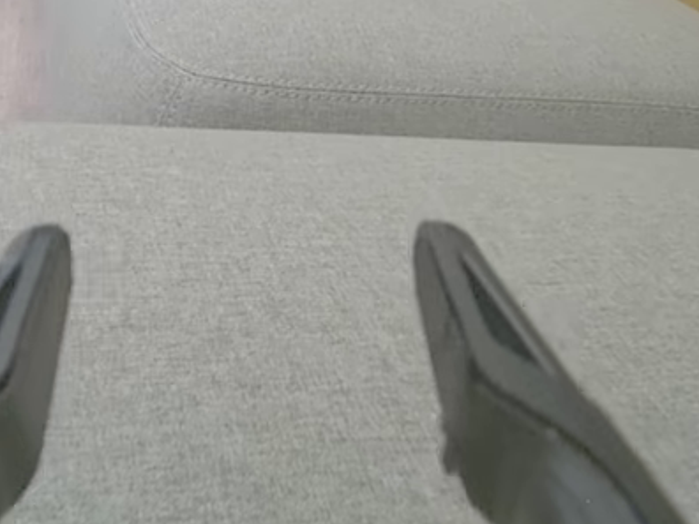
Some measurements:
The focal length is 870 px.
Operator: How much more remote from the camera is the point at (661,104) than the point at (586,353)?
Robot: 35.4 centimetres
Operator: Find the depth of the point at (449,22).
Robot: 58.5 centimetres
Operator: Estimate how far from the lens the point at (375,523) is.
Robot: 18.4 centimetres
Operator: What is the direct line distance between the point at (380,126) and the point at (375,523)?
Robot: 36.9 centimetres
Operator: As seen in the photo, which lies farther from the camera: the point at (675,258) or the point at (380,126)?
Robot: the point at (380,126)
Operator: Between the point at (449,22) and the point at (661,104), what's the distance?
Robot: 15.3 centimetres
